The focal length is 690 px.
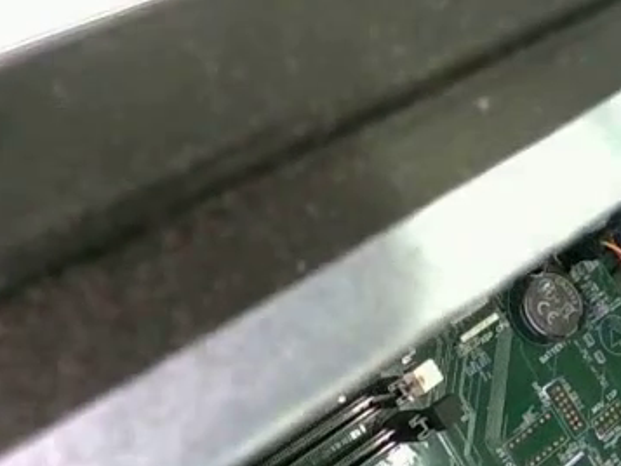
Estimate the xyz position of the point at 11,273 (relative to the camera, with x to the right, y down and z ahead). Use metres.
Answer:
(-0.011, 0.002, 0.025)

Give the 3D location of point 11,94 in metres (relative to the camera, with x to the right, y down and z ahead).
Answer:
(-0.012, -0.005, 0.026)

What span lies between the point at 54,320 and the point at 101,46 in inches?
0.44

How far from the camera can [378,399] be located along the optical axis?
0.181 metres

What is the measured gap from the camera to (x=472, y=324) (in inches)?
7.91

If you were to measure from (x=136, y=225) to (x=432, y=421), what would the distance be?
6.17 inches

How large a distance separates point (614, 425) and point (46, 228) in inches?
8.43

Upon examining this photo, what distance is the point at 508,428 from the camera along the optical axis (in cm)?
19.5

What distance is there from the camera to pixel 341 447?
178 millimetres

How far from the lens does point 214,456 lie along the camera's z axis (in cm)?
2.7

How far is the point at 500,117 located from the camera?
35 mm

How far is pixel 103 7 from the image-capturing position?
0.214 m

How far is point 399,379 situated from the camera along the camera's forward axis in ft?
0.579

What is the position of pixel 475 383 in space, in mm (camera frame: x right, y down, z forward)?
(47, 43, 196)

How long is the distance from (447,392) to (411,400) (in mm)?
21

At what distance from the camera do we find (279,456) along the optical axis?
0.173m

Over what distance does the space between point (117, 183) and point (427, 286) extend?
0.014 metres
